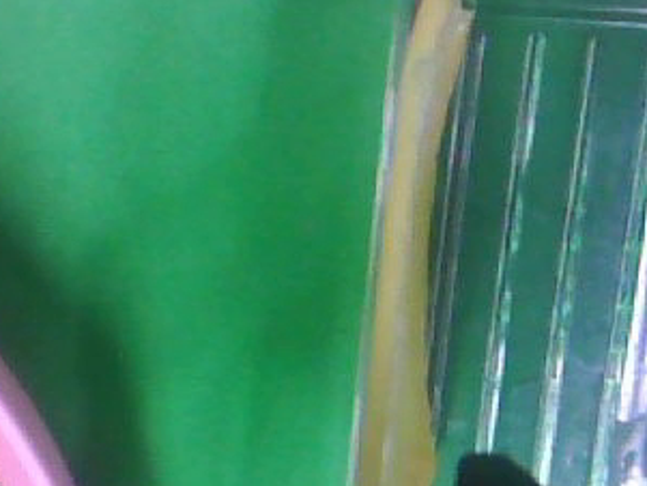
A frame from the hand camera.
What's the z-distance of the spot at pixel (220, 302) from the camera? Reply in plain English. Seen from the camera, the spot at pixel (220, 302) lies at a depth of 208mm.
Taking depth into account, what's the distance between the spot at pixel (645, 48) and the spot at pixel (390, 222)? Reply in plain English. The vector from the spot at pixel (645, 48) to the spot at pixel (390, 222) has a length of 55mm.
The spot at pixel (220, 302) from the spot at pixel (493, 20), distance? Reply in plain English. Measured point to point, the spot at pixel (220, 302) and the spot at pixel (493, 20) are 73mm apart.
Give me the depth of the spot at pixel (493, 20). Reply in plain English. The distance from the camera to the spot at pixel (493, 20) is 202mm.
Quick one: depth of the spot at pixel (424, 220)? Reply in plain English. The image puts the spot at pixel (424, 220) at a depth of 206mm.
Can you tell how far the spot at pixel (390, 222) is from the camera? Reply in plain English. The depth of the spot at pixel (390, 222) is 205mm.
